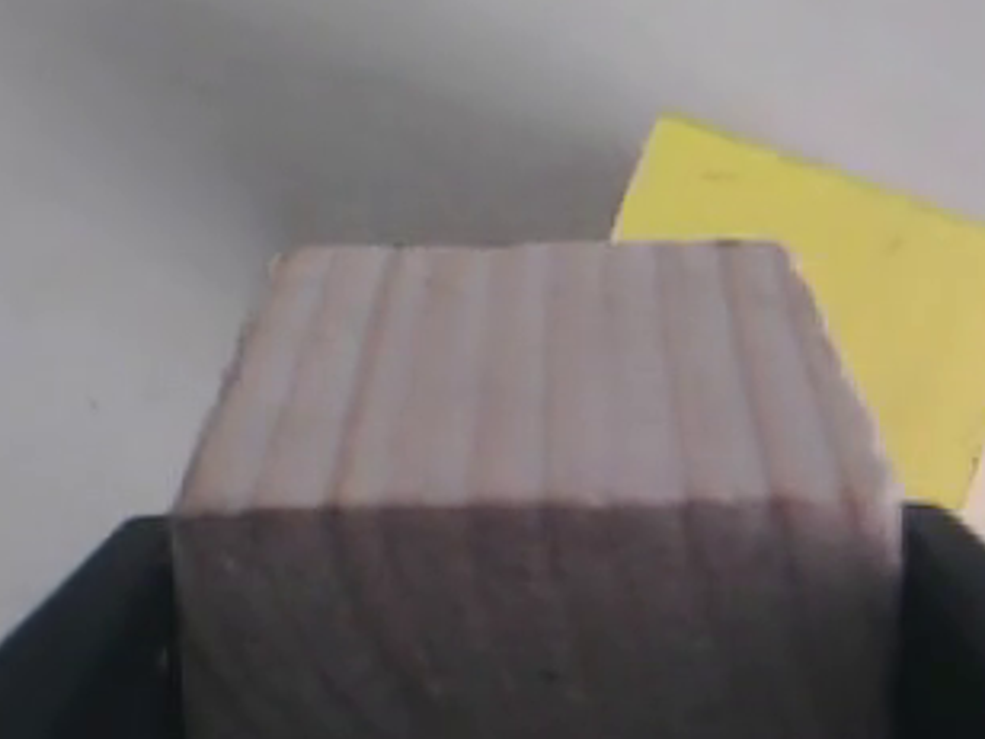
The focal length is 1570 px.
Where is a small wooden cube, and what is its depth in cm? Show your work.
Pixel: (538, 516)
Edges: (183, 631), (890, 631)
Size in pixels = 890 − 183 = 707 px
Real size ≈ 4.6 cm
Depth = focal length × real size / size in pixels = 1570 × 4.6 / 707 = 10.2 cm
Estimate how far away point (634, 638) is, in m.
0.095
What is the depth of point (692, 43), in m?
0.378
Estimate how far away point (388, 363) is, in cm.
11.9
